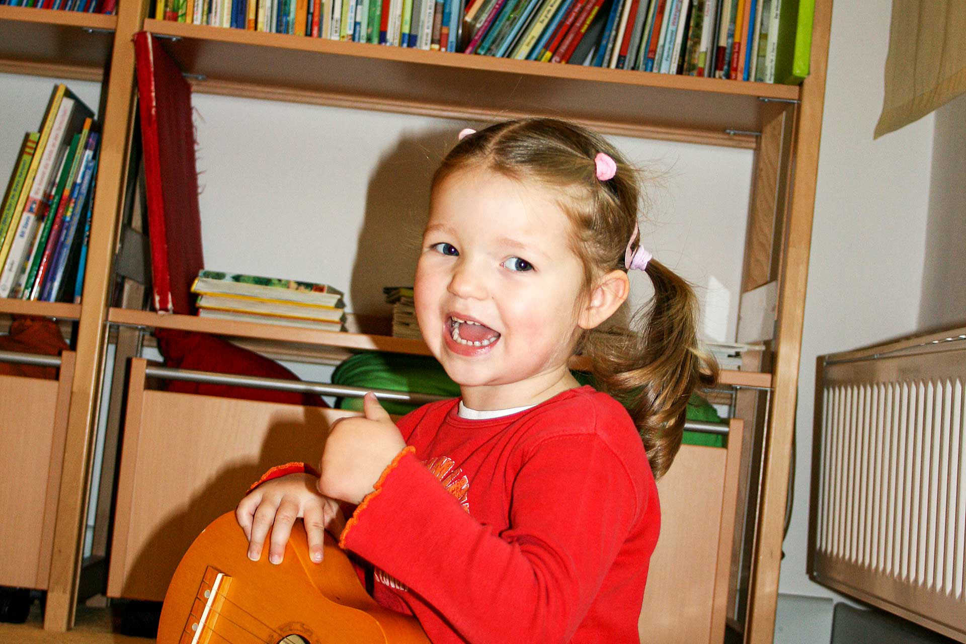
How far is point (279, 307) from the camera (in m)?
1.24
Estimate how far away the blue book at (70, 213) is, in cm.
130.4
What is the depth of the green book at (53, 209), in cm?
130.8
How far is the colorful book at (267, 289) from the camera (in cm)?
124.1
